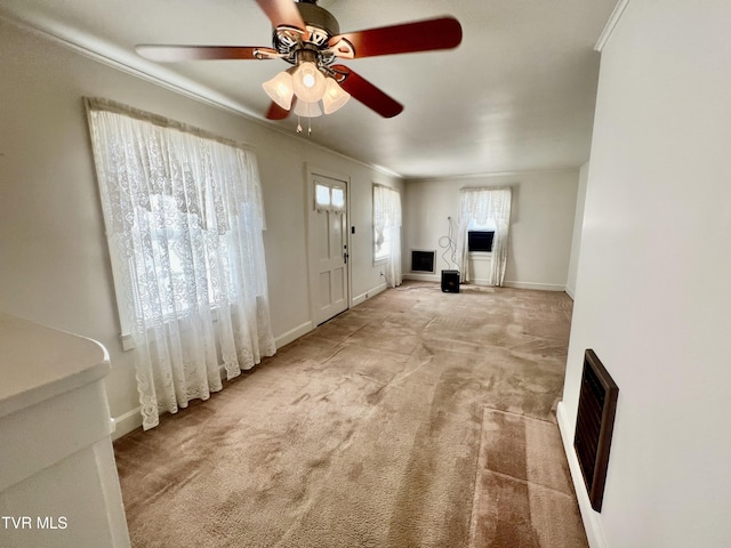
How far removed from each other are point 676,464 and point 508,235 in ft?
18.5

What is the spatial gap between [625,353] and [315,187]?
3.26 metres

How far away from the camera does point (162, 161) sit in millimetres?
1913

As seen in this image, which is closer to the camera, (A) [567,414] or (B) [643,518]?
(B) [643,518]

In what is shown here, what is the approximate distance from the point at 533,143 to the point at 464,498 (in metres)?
3.76

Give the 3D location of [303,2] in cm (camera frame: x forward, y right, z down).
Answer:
(109, -23, -101)

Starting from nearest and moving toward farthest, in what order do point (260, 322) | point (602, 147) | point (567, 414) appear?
point (602, 147)
point (567, 414)
point (260, 322)

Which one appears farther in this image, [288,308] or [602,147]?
[288,308]

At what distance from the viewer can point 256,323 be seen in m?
2.78

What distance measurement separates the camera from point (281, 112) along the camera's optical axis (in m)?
1.73

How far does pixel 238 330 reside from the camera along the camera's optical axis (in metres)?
2.62

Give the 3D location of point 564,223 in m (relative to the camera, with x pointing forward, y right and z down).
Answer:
(5.45, 3.70, -0.94)

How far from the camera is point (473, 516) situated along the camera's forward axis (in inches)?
53.8

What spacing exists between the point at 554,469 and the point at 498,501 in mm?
432

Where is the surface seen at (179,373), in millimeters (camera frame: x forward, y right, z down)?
(2104, -1332, 717)

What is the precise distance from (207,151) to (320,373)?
6.70ft

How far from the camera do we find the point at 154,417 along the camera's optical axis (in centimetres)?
195

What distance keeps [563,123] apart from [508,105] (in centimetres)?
84

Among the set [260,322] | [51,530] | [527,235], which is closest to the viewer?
[51,530]

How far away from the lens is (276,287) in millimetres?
3115

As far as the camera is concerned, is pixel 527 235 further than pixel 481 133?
Yes

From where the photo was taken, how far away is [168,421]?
2021 mm

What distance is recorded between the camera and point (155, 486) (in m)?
1.53
